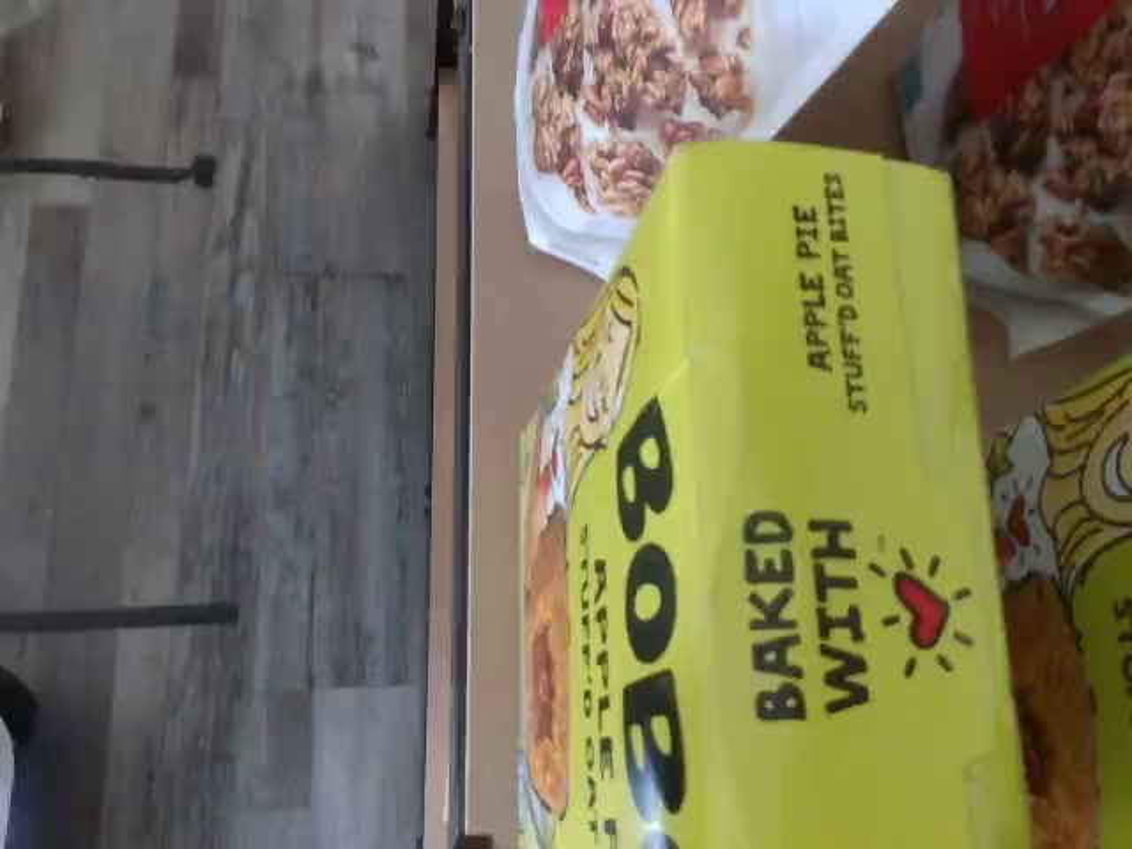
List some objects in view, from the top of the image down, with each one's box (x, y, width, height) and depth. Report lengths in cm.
1. white granola bag: [515, 0, 378, 279]; 26.7 cm
2. white granola bag: [900, 0, 232, 354]; 29.6 cm
3. yellow snack box: [518, 142, 511, 707]; 14.7 cm
4. black metal rod: [0, 156, 218, 31]; 113.2 cm
5. yellow snack box: [987, 359, 145, 490]; 24.2 cm
6. black metal rod: [0, 601, 239, 32]; 98.1 cm

